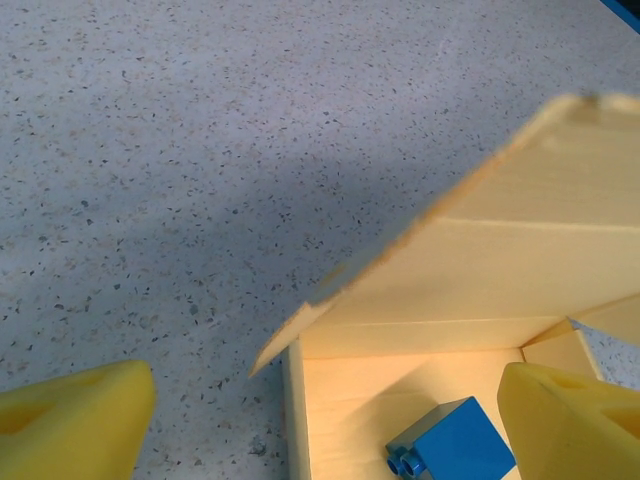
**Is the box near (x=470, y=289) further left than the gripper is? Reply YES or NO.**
NO

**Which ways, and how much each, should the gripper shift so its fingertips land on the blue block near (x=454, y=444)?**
Travel 0.056 meters to the right, 0.080 meters down and 0.041 meters forward.

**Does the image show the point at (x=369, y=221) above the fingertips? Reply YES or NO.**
YES.

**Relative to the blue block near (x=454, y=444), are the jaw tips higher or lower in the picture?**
The jaw tips are higher in the picture.

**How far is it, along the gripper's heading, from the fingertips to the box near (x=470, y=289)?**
Around 0.048 meters to go.

